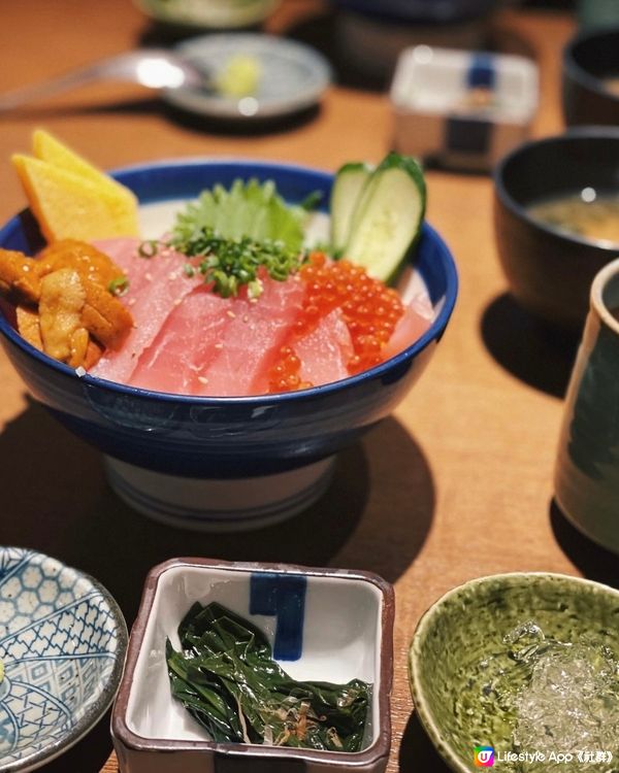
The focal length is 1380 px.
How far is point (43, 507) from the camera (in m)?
0.486
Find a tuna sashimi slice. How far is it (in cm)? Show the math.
Position in the image: (143, 301)
Edge pixels: (121, 381), (162, 250)
Span in pixels = √((162 - 121)² + (381 - 250)²) = 137 px
True span ≈ 4.6 cm
Depth = focal length × true span / span in pixels = 1380 × 4.6 / 137 = 46.3 cm
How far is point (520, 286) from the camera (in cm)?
55.0
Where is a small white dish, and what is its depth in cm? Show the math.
Position in the image: (274, 82)
Edge pixels: (163, 91), (330, 74)
Span in pixels = √((330 - 163)² + (91 - 74)²) = 168 px
True span ≈ 9.9 cm
Depth = focal length × true span / span in pixels = 1380 × 9.9 / 168 = 81.3 cm
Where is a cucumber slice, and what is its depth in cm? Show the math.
Position in the image: (388, 216)
Edge pixels: (371, 275), (405, 156)
Span in pixels = √((405 - 371)² + (275 - 156)²) = 124 px
True span ≈ 4.6 cm
Depth = focal length × true span / span in pixels = 1380 × 4.6 / 124 = 51.2 cm
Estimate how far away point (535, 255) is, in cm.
53.2
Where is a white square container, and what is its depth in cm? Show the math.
Position in the image: (462, 105)
Edge pixels: (392, 106), (536, 103)
Span in pixels = √((536 - 392)² + (106 - 103)²) = 144 px
True span ≈ 7.8 cm
Depth = focal length × true span / span in pixels = 1380 × 7.8 / 144 = 74.8 cm
